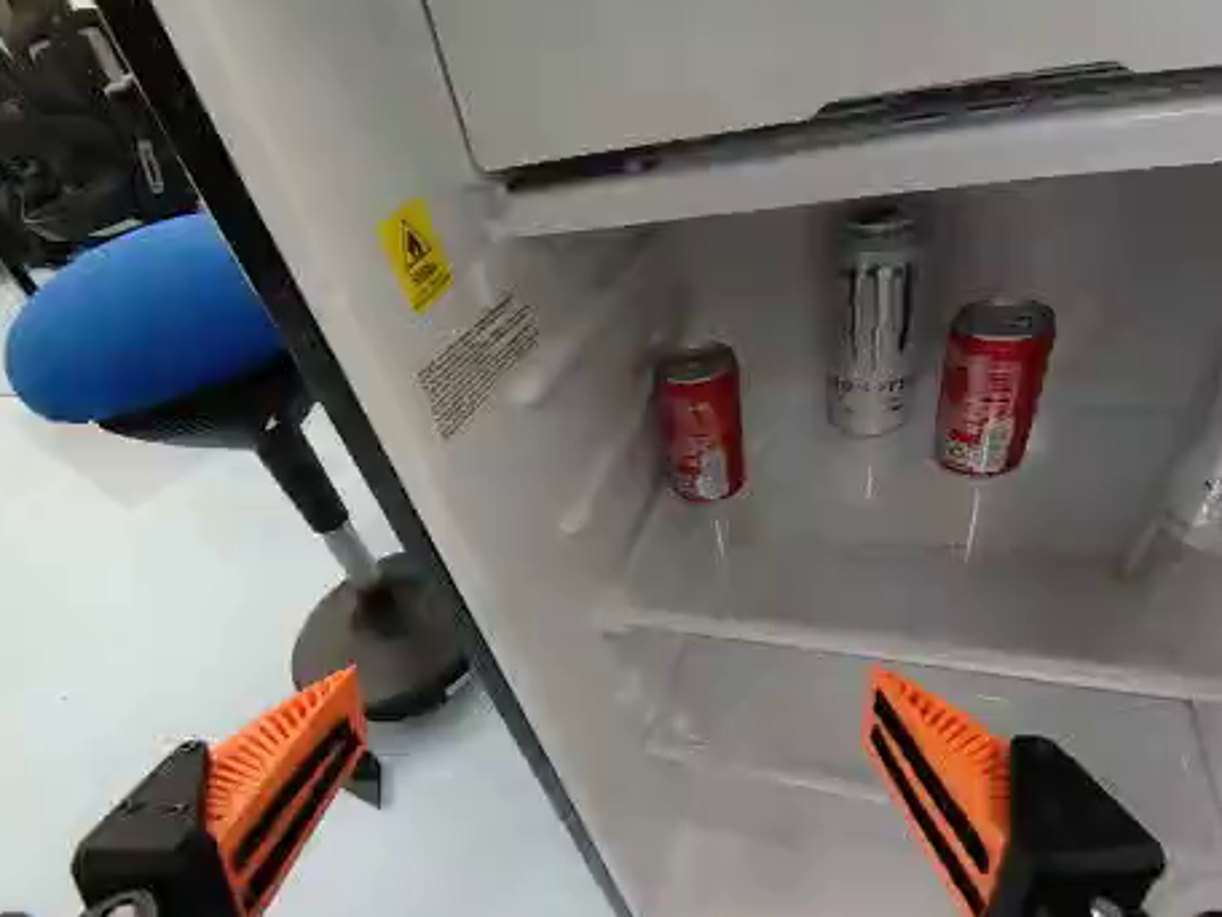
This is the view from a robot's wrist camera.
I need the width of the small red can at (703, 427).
56 millimetres
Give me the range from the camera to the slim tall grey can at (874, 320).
429 millimetres
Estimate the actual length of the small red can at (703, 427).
108 millimetres
